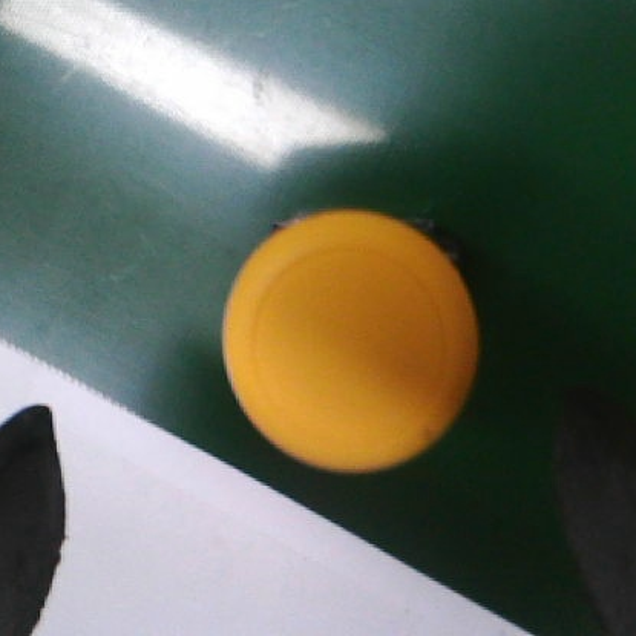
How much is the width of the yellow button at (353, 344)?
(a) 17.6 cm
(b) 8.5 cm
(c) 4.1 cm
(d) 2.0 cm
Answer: (c)
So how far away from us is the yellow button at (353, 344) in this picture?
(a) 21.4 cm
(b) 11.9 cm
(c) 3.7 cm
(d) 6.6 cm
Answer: (b)
